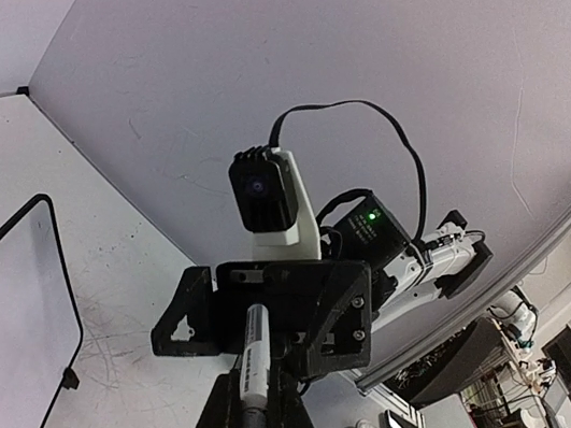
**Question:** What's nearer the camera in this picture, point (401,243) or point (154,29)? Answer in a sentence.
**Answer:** Weighing point (401,243) against point (154,29) for camera distance, the nearer is point (401,243).

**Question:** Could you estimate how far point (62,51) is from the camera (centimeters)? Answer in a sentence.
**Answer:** The distance from the camera to point (62,51) is 63.3 centimeters.

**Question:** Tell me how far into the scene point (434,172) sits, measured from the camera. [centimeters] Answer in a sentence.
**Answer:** Relative to the camera, point (434,172) sits at a depth of 62.0 centimeters.

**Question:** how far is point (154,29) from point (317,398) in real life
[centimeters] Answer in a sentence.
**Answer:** The direct distance between point (317,398) and point (154,29) works out to 78.3 centimeters.

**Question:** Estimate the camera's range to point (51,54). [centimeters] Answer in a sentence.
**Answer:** From the viewpoint of this photo, point (51,54) is 63.8 centimeters away.

